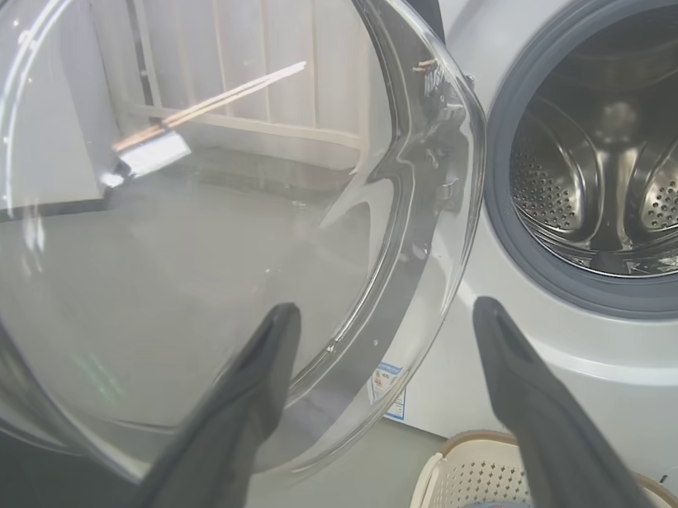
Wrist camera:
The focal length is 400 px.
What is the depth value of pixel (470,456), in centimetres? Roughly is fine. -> The camera sees pixel (470,456) at a depth of 47 cm.
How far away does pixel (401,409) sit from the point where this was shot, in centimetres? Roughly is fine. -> From where the picture was taken, pixel (401,409) is about 59 cm away.
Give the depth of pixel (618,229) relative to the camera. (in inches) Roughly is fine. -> Looking through the camera, pixel (618,229) is about 25 in away.
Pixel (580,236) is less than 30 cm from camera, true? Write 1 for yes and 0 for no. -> 0
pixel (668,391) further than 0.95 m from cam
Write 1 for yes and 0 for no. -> 0
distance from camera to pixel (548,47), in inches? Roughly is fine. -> The depth of pixel (548,47) is 13 in.
